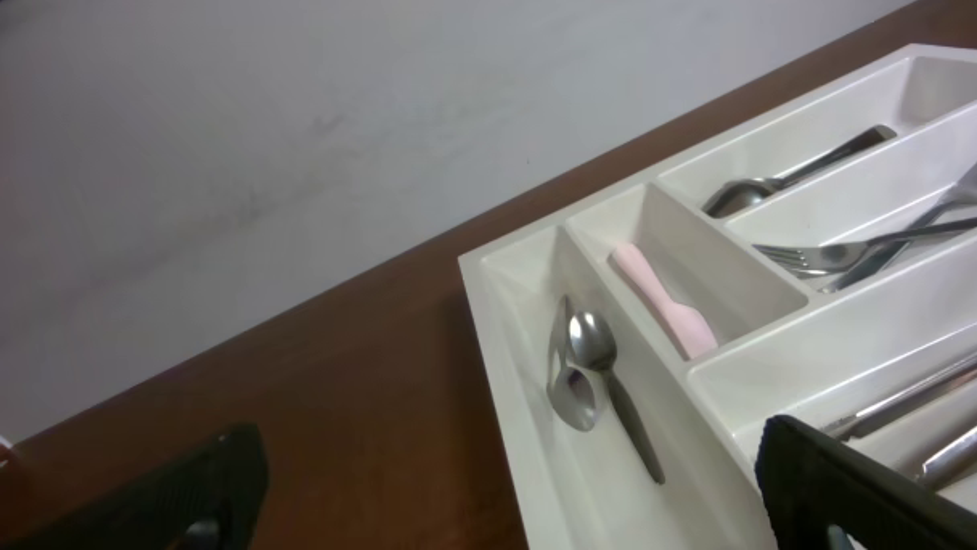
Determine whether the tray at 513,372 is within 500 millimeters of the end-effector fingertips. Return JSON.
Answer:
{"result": true}
